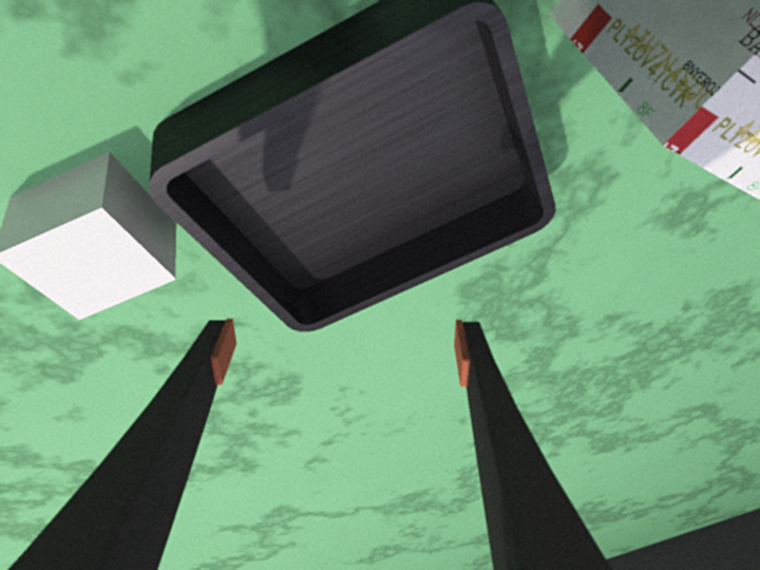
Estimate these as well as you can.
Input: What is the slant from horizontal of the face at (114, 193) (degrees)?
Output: Approximately 90°
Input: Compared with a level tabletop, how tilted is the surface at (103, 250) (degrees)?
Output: Approximately 0°
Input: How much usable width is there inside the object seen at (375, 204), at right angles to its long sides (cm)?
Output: Approximately 7.1 centimeters
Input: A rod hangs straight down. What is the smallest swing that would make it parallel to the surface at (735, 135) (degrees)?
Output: Approximately 90°
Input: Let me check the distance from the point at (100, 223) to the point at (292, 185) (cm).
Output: Approximately 5.2 centimeters
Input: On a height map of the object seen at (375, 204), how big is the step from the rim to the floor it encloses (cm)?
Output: Approximately 1.6 centimeters
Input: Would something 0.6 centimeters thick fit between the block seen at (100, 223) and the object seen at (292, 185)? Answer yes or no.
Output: Yes
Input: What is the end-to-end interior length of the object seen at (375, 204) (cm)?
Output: Approximately 8.4 centimeters
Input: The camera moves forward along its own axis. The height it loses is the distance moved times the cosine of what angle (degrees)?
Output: Approximately 50°
